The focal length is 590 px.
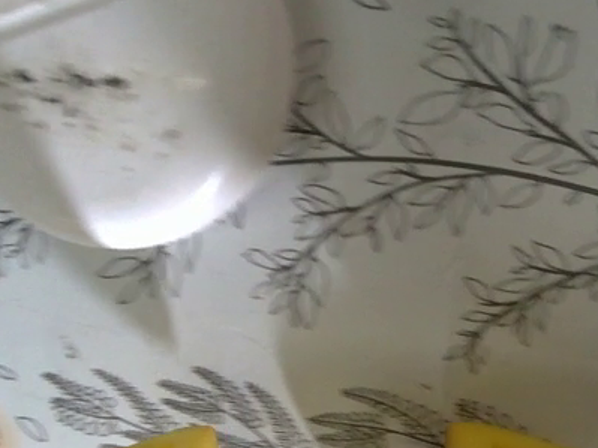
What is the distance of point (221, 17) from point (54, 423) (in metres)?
0.08

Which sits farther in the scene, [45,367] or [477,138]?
[45,367]

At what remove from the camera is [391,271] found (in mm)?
89

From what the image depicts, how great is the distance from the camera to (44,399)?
4.26 inches

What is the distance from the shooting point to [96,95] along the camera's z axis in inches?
2.79

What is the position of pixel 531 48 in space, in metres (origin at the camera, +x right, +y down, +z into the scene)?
(0.032, -0.024, 0.079)

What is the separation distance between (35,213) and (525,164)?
6.8 cm

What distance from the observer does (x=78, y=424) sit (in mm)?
108

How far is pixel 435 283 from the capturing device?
0.09 m

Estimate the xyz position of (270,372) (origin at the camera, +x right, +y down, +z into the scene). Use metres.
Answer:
(-0.005, 0.025, 0.097)

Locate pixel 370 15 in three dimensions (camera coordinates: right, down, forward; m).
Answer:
(0.010, -0.029, 0.082)

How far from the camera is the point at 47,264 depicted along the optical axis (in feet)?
0.33

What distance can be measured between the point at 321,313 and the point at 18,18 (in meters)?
0.06

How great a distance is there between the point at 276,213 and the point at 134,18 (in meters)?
0.04

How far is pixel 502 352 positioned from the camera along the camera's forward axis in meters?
0.09

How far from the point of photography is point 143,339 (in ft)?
0.33

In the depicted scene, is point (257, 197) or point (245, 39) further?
point (257, 197)

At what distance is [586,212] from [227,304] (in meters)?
0.06

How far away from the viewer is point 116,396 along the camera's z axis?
0.10m
